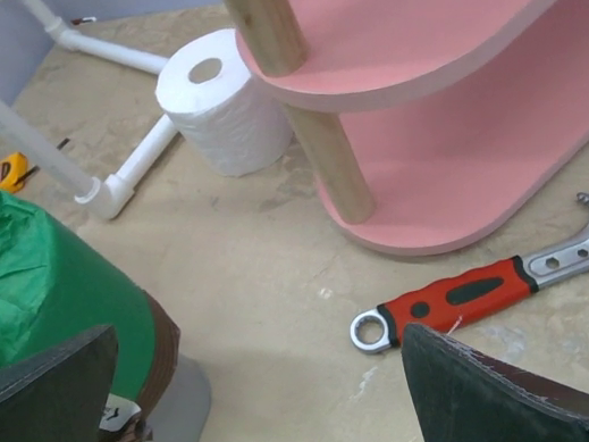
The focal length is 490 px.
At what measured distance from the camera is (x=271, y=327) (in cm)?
41.7

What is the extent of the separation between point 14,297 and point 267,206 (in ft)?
0.951

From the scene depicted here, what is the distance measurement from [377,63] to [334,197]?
0.458ft

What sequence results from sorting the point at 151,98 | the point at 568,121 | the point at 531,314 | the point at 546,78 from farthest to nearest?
the point at 151,98
the point at 546,78
the point at 568,121
the point at 531,314

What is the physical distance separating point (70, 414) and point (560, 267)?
1.116ft

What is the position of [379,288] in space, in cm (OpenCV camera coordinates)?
(6.7, 5.3, 40.2)

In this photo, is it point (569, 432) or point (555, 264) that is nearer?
point (569, 432)

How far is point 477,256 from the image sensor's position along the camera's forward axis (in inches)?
15.25

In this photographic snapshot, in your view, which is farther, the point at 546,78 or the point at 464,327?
the point at 546,78

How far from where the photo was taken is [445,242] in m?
0.372

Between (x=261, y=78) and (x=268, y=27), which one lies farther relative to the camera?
(x=261, y=78)

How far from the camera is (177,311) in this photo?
0.458 metres

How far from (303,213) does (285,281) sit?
69 mm

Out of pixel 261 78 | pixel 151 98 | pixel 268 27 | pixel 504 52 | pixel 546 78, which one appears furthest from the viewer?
pixel 151 98

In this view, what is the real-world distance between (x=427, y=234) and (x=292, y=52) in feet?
0.604

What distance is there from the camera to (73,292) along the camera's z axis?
9.08 inches

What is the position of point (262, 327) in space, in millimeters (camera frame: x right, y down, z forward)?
(-28, 90, 420)

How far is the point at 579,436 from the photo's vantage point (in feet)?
0.221

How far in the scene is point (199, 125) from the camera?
17.67 inches

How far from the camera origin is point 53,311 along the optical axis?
8.55 inches

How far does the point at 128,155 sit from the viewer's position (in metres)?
0.600

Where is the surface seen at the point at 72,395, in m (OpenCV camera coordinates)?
(-0.050, 0.039, 0.108)
